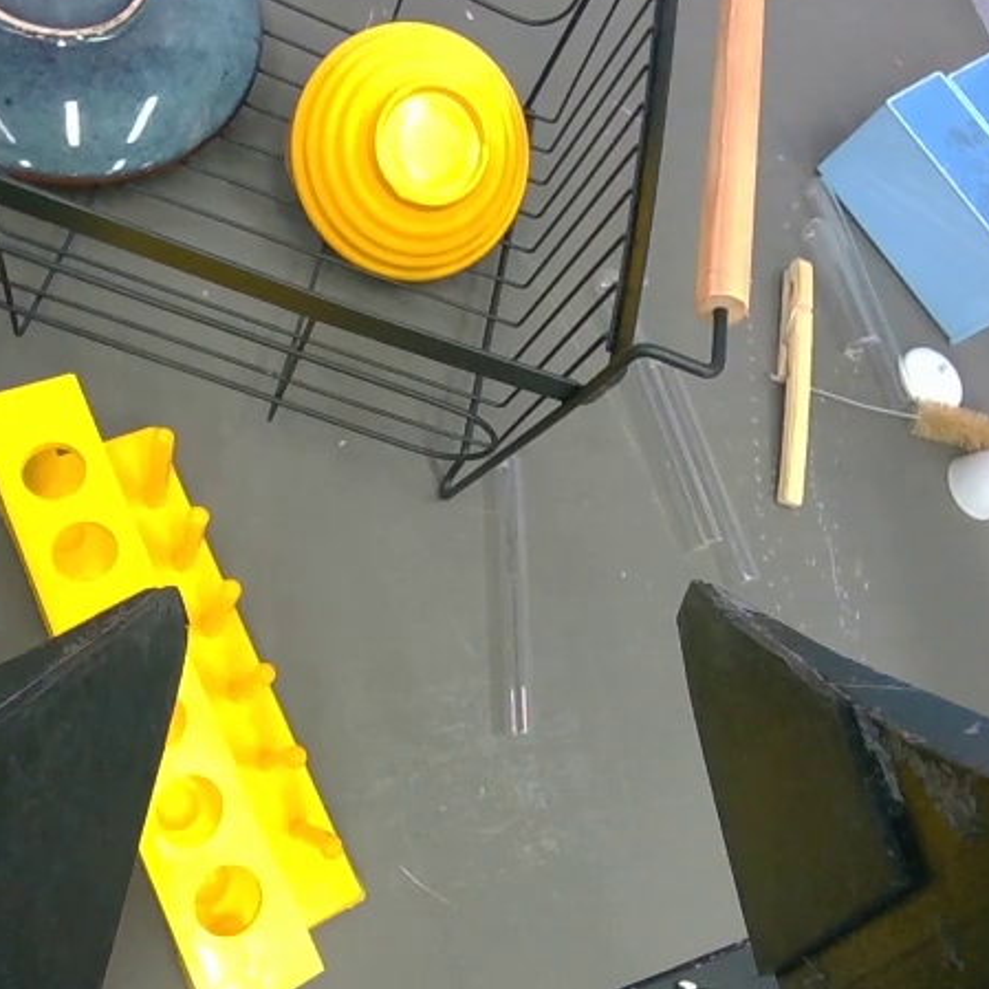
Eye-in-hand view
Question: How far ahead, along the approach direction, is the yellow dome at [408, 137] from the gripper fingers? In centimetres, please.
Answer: Estimated 30.6cm.

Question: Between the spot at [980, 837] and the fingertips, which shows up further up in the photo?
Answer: The fingertips are further up in the photo.

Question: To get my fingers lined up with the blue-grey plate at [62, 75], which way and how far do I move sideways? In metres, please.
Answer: I'd say 0.174m to the left.

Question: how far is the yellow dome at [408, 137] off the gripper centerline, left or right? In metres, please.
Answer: Maybe 0.011m to the left.

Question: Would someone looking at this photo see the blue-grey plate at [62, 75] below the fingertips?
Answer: No.

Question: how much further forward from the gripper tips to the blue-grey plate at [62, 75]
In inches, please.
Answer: Looks like 12.9in.

